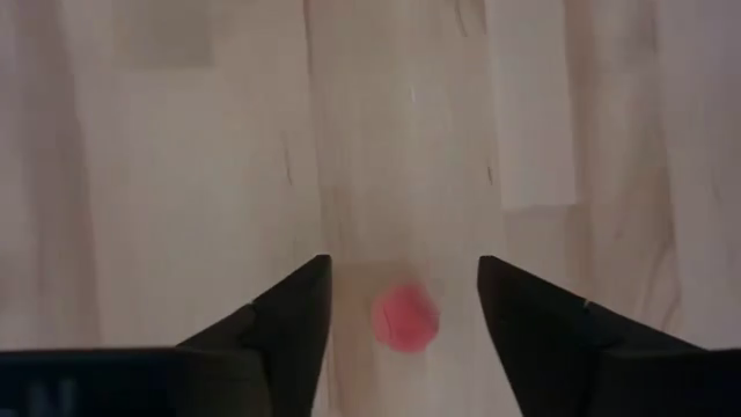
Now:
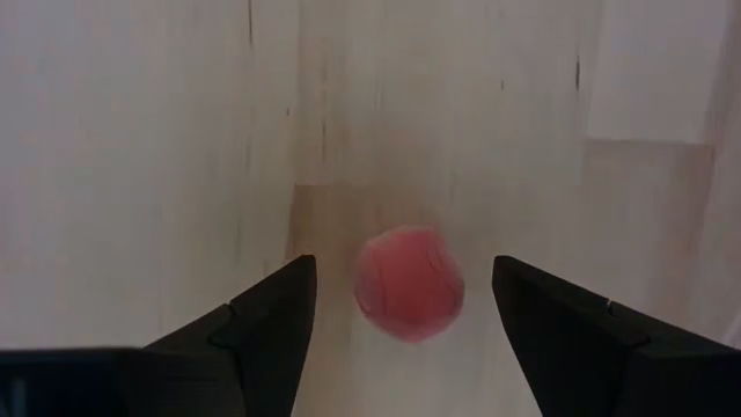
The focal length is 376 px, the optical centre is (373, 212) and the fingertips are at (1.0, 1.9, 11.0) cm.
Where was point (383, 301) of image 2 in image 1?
[389, 331]
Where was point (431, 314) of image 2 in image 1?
[419, 331]
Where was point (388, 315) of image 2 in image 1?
[393, 338]
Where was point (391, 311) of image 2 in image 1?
[395, 335]
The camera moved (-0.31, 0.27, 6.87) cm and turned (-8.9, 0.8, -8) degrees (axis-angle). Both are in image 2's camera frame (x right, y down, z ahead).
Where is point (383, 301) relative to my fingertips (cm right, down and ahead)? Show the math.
In image 1: (389, 331)
Lens distortion: small
With the camera's turn undone = (389, 331) rotated by (8.9, -0.8, 8) degrees = (371, 270)
Disparity in y = 270 - 301 = -31 px
Pixels from centre = 270 - 212 = 58 px
Depth = (focal length · move down - pixels from centre · move ahead) / disparity = (376 · 0.27 - 58 · 6.87) / (-31) = (101.52 - 398.46) / (-31) = -296.94 / (-31) = 9.6 cm
Right of the camera = (x - centre x) · depth / focal length = (383 - 373) · 9.6 / 376 = 0.3 cm
Down from the camera = (y - centre y) · depth / focal length = (301 - 212) · 9.6 / 376 = 2.3 cm
Offset = (right, down, depth) - fingertips = (0.3, 2.3, 9.6) - (1.0, 1.9, 11.0) = (-0.7, 0.4, -1.4) cm
If I closed now, would that point be between the fingertips? yes
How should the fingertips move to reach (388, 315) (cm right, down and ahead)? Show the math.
In image 1: (393, 338)
Lens distortion: small
With the camera's turn undone = (393, 338) rotated by (8.9, -0.8, 8) degrees = (374, 277)
Disparity in y = 277 - 315 = -38 px
Pixels from centre = 277 - 212 = 65 px
Depth = (focal length · move down - pixels from centre · move ahead) / disparity = (376 · 0.27 - 65 · 6.87) / (-38) = (101.52 - 446.55) / (-38) = -345.03 / (-38) = 9.1 cm
Right of the camera = (x - centre x) · depth / focal length = (388 - 373) · 9.1 / 376 = 0.4 cm
Down from the camera = (y - centre y) · depth / focal length = (315 - 212) · 9.1 / 376 = 2.5 cm
Offset = (right, down, depth) - fingertips = (0.4, 2.5, 9.1) - (1.0, 1.9, 11.0) = (-0.6, 0.6, -1.9) cm
If I closed now, would that point be between the fingertips? yes
